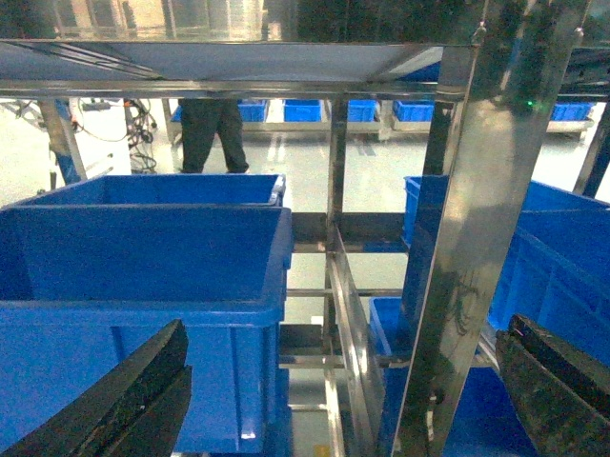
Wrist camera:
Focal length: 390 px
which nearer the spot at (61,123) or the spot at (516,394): The spot at (516,394)
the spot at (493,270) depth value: 0.193 meters
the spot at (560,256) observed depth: 0.434 meters
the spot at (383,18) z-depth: 0.139 meters
